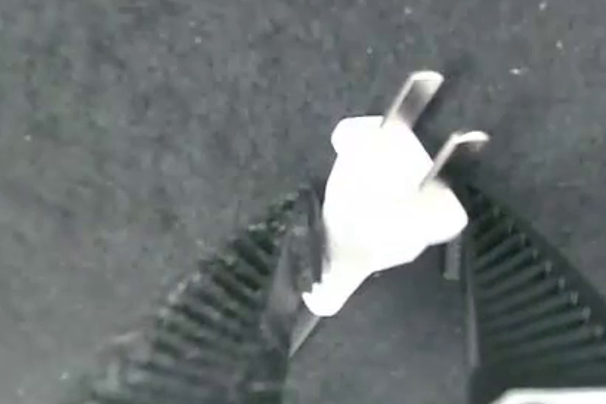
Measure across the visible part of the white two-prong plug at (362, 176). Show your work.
Physical size ≈ 2.6 cm
Edges: (333, 133), (416, 257)
Apparent size = √((416 − 333)² + (257 − 133)²) = 149 px
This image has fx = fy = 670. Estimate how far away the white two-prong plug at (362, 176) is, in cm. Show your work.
Depth = focal length × physical size ÷ apparent size = 670 × 2.6 ÷ 149 = 11.7 cm
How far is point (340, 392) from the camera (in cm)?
14.2
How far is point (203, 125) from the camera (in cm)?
11.5
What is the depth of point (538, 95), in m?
0.115
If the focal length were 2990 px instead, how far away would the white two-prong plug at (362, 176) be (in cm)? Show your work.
Depth = focal length × physical size ÷ apparent size = 2990 × 2.6 ÷ 149 = 52.2 cm
